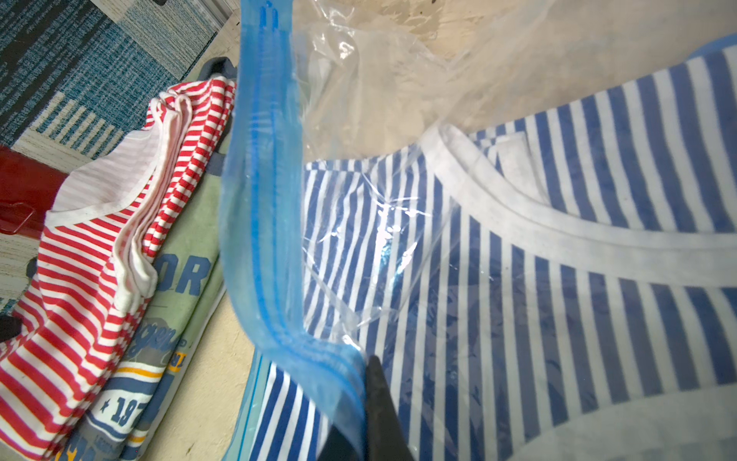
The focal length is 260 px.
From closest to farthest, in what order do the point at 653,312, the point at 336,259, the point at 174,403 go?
the point at 653,312
the point at 336,259
the point at 174,403

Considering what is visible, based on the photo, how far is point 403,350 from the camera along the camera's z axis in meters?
0.135

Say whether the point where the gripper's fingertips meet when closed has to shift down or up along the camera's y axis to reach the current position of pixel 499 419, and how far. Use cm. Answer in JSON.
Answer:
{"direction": "down", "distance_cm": 2.6}

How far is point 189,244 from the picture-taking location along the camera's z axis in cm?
21.3

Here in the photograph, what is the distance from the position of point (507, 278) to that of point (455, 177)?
54 mm

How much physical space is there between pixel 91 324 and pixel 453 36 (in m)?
0.351

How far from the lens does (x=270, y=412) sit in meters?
0.151

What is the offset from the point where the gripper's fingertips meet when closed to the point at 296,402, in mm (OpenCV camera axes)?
(-39, 42, 52)

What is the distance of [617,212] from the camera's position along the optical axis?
10.6 centimetres

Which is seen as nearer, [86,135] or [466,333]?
[466,333]

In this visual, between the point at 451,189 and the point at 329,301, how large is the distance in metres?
0.094

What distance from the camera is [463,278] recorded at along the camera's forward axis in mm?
130

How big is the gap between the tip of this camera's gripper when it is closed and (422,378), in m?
0.047

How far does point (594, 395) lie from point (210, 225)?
0.255 meters

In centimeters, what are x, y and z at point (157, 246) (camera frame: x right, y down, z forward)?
(-17.1, 1.4, 21.4)

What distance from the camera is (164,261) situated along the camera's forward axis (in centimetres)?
21.1

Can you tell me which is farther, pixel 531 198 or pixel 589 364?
pixel 531 198

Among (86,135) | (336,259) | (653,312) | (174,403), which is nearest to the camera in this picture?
(653,312)

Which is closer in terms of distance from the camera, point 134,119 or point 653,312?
point 653,312

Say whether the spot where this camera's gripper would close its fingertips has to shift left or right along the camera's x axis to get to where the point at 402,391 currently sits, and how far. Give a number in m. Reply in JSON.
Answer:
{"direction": "right", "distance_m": 0.019}

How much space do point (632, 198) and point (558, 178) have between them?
0.026m

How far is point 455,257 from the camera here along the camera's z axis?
133mm

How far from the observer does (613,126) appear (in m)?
0.117

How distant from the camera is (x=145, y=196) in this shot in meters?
0.228

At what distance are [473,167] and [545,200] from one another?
3.6cm

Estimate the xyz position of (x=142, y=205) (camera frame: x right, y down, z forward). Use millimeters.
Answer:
(-190, -19, 221)

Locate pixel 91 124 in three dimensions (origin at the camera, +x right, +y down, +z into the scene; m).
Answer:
(-0.483, -0.172, 0.456)
